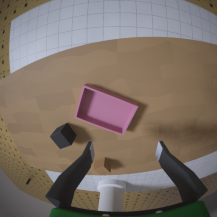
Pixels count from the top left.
estimated depth of the spot at pixel (139, 49) (centimeters): 15
straight-line distance the cube at (63, 136) to the tray at (105, 109) (centimeters): 9
depth of the cube at (63, 136) (centimeters): 19
